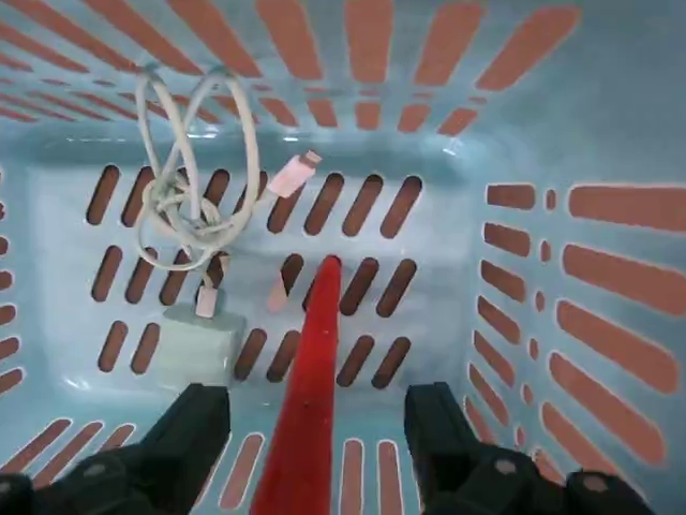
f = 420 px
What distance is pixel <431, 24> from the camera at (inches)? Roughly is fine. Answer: 4 inches
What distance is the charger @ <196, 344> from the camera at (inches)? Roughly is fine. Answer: 9 inches
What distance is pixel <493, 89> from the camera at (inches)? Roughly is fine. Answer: 6 inches
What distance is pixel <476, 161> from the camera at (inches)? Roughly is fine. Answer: 9 inches
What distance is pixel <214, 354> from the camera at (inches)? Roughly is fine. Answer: 9 inches
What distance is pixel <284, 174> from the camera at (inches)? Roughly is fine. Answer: 6 inches
